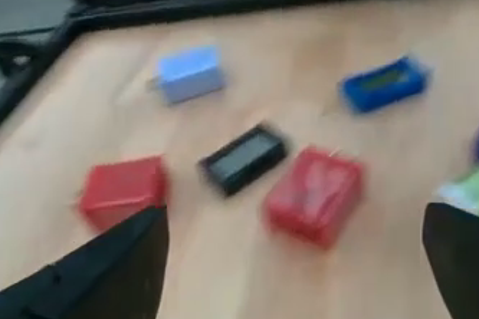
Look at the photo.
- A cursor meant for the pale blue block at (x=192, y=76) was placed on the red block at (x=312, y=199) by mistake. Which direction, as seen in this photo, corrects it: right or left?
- Left.
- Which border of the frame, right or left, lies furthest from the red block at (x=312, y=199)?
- Left.
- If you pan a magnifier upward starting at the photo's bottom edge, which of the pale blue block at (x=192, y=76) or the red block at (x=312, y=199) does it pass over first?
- The red block.
